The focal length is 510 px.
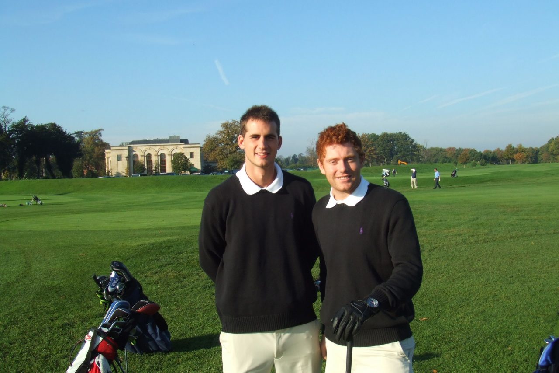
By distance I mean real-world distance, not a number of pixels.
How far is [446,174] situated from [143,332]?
62.2 meters

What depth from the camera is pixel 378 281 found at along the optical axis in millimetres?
2795

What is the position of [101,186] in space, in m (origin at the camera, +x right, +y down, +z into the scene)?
(-18.71, -0.05, 54.06)

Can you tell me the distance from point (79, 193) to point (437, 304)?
50.0 metres

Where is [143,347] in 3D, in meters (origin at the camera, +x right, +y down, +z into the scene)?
(-1.36, 1.61, 5.14)

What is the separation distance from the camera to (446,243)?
11156mm

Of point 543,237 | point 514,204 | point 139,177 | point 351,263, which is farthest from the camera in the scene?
point 139,177

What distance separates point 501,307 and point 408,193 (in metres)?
26.8

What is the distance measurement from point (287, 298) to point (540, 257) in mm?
7874

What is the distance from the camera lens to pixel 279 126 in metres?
3.34

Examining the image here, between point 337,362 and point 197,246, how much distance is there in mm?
8289

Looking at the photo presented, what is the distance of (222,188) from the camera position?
3203 mm

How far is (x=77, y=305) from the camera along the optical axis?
271 inches

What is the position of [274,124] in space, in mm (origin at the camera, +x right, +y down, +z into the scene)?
(-29, -387, 3230)

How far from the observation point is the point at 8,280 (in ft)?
27.3

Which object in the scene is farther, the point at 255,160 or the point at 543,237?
the point at 543,237

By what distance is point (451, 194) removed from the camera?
28.2 metres

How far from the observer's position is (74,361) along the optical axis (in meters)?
3.56

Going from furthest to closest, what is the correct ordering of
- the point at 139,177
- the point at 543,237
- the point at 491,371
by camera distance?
the point at 139,177
the point at 543,237
the point at 491,371

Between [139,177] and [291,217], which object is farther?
[139,177]

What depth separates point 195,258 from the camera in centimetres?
982

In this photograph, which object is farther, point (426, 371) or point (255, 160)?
point (426, 371)

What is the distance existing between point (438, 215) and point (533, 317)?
9389 mm
